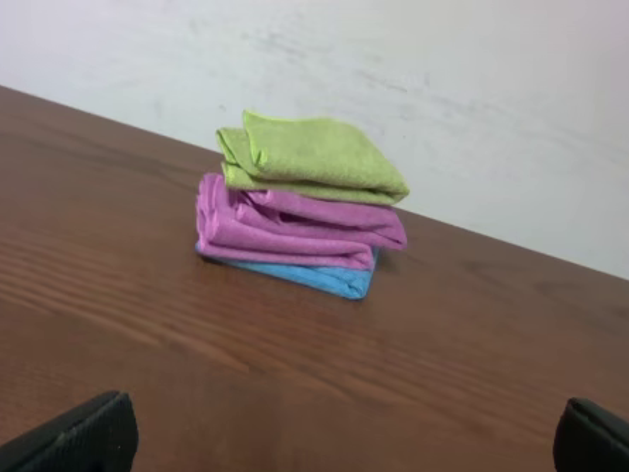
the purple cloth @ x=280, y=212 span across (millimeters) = 32
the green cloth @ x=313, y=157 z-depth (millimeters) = 401
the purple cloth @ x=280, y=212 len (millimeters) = 152
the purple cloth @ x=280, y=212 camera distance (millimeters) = 391
